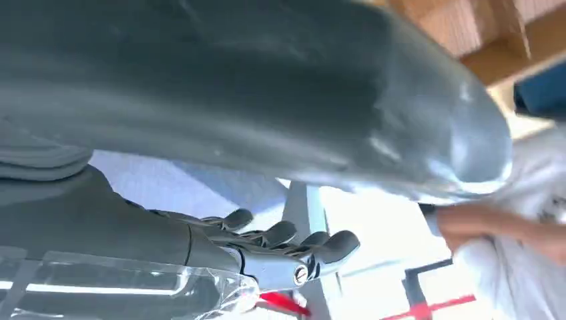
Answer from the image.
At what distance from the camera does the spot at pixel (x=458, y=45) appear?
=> About 333 mm.
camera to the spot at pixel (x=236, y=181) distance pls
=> About 1767 mm.
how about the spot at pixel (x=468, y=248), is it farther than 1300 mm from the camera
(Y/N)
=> N.
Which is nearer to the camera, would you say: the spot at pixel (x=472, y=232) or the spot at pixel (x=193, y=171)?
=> The spot at pixel (x=472, y=232).
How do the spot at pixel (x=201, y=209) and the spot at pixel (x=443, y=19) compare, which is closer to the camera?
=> The spot at pixel (x=443, y=19).
